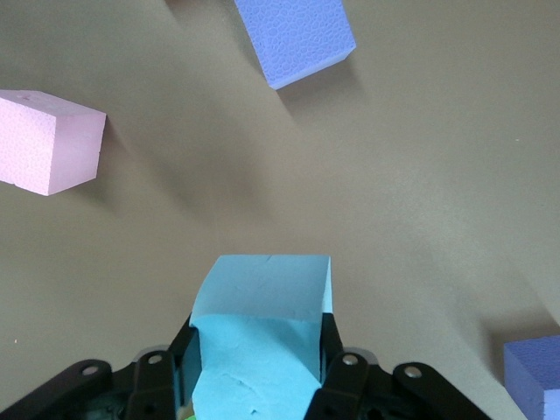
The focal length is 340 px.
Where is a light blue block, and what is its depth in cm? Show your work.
Position in the image: (259, 308)
Endpoints: (199, 337), (319, 337)
Size in pixels = 319 - 199 = 120 px
True size ≈ 5.0 cm
Depth = focal length * true size / size in pixels = 340 * 5.0 / 120 = 14.2 cm
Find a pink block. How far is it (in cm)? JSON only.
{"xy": [51, 135], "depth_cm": 23.4}
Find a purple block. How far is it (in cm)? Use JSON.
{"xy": [531, 360], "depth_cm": 31.2}
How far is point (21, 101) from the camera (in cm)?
23.5
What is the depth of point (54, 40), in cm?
27.3
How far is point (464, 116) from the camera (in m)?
0.275
